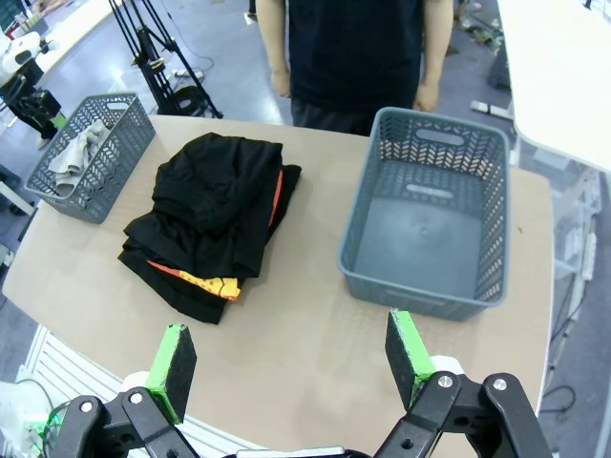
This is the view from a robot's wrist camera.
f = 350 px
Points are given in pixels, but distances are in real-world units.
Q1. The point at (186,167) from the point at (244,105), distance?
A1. 1684mm

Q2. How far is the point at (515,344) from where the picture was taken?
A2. 461mm or so.

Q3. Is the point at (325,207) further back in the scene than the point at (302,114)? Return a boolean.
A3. false

